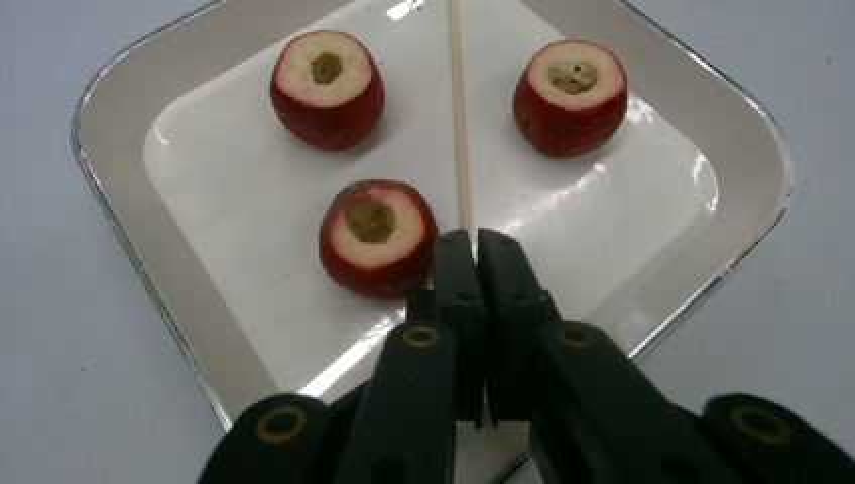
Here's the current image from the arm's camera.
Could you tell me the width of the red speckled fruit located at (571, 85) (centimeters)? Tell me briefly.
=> Probably around 2.8cm.
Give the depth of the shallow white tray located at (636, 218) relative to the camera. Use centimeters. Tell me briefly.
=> Somewhere near 12.2cm.
